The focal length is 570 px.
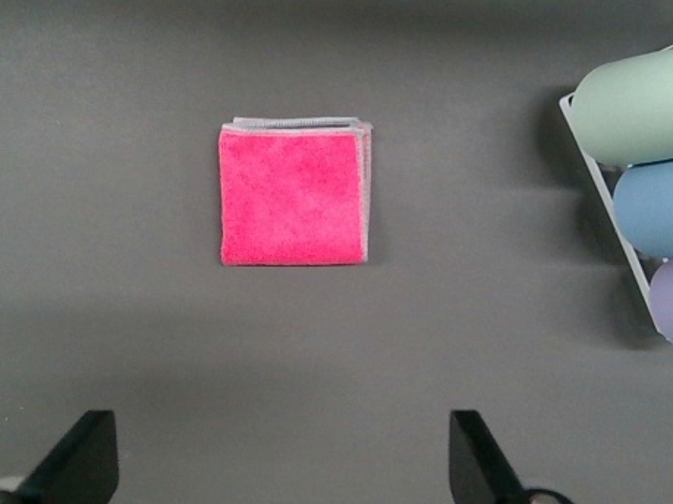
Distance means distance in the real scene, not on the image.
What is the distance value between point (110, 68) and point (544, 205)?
0.383 meters

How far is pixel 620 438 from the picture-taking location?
0.513m

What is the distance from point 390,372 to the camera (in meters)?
0.499

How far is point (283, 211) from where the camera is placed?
0.461 m

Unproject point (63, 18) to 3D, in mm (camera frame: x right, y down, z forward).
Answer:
(-228, -195, 453)

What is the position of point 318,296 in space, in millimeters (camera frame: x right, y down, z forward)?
(-16, 38, 488)

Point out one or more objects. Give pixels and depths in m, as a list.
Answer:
- pink cloth [291,195]: 0.460 m

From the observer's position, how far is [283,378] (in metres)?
0.497

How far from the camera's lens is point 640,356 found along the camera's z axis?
0.505 metres

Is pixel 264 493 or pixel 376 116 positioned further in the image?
pixel 264 493

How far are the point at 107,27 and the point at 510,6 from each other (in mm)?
334

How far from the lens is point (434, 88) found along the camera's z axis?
1.542ft

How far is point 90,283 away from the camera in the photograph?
1.580 ft

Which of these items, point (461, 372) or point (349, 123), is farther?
point (461, 372)

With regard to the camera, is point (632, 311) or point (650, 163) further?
point (632, 311)

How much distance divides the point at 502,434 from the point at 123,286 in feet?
1.161

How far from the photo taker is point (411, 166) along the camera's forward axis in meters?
0.477

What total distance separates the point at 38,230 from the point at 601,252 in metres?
0.483
